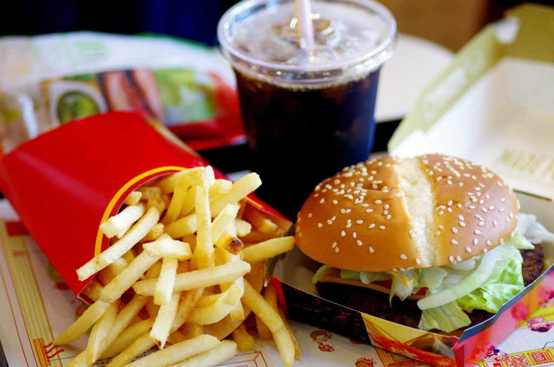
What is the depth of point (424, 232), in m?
1.087
